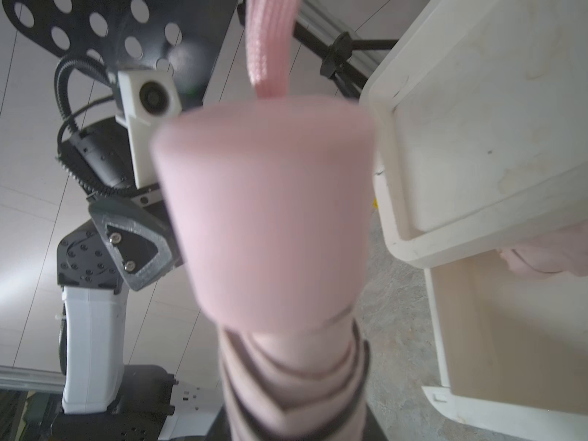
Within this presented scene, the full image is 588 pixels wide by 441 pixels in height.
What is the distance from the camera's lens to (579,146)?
132 mm

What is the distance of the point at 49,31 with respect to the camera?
0.339 m

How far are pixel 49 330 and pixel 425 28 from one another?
0.958 meters

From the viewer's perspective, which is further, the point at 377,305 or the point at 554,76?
the point at 377,305

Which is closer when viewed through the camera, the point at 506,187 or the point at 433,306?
the point at 506,187

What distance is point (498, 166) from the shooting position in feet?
0.545

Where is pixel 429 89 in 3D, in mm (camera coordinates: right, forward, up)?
(136, 253, 122)

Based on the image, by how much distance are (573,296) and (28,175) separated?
34.25 inches

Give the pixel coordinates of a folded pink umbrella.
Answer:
[264, 214]

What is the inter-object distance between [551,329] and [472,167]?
11.6 centimetres

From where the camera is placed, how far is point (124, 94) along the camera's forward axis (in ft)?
0.637

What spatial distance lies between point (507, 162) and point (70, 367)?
48.1cm

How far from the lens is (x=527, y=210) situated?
131 millimetres

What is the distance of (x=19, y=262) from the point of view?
0.575 m

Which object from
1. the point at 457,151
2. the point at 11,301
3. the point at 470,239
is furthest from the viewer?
the point at 11,301

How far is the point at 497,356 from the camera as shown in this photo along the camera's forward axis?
0.600 feet

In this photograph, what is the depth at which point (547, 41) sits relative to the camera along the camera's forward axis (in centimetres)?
16.7

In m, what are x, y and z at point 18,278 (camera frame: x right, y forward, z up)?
(-0.662, 0.582, -0.128)
